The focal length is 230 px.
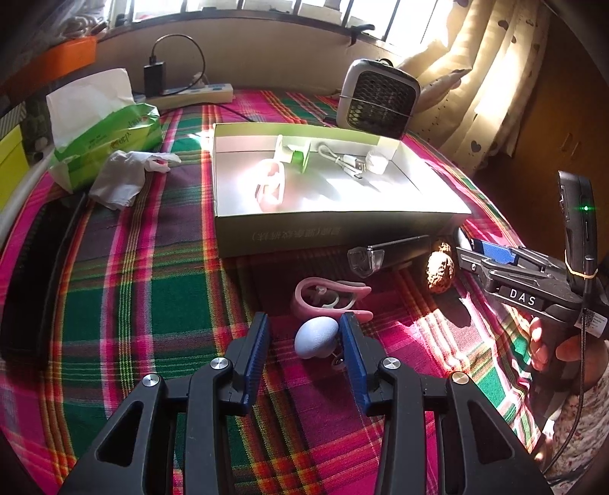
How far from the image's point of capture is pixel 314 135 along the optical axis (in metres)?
0.241

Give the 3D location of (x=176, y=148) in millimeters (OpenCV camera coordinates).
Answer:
(-145, -126, 218)

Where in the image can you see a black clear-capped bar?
(388, 253)

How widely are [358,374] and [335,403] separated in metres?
0.048

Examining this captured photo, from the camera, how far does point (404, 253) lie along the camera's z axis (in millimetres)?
155

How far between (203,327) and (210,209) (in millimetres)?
95

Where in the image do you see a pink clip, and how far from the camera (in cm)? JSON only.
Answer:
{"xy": [327, 299], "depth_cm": 13.3}

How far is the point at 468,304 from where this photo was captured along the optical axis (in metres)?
0.170

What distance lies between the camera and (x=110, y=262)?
12.5cm

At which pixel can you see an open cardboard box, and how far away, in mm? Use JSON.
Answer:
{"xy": [335, 223], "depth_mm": 149}

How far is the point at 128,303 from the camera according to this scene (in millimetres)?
113

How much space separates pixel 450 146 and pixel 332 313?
3.012ft

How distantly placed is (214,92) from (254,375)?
0.442m

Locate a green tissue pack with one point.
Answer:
(106,140)

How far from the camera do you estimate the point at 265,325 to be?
0.105 meters

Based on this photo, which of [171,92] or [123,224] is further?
[171,92]

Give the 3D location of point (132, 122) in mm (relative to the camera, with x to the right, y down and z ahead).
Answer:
(-195, -156, 180)

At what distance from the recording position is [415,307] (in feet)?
0.514

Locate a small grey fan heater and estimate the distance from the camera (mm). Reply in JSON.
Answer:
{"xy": [376, 99], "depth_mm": 275}

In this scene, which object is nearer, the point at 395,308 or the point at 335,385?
the point at 335,385

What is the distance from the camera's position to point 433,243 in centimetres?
17.1

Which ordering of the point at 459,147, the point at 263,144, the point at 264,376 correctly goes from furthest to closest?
the point at 459,147 → the point at 263,144 → the point at 264,376
